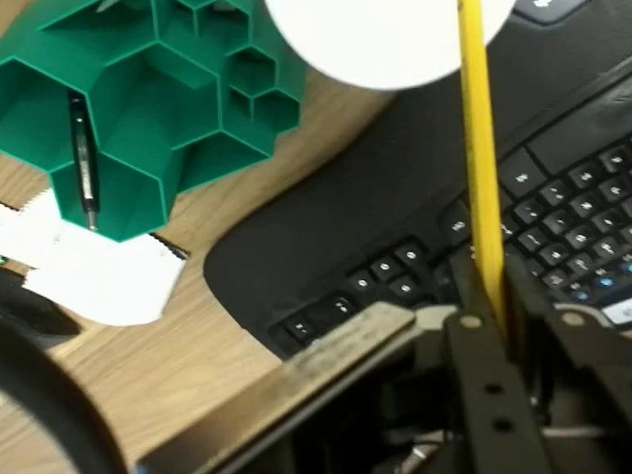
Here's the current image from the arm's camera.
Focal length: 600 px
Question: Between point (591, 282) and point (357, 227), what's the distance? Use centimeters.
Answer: It's about 15.7 cm.

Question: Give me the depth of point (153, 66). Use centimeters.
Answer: Looks like 33.9 cm.

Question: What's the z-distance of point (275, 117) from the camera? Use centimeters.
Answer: I'd estimate 32.4 cm.

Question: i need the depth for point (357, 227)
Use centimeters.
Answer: About 38.5 cm.

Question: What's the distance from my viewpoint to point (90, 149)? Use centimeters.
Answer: 27.6 cm.

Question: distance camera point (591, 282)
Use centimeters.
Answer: It's 37.6 cm away.

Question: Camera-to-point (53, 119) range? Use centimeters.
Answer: 30.7 cm or so.

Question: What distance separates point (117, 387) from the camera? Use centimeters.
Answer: Point (117, 387) sits about 56.5 cm away.

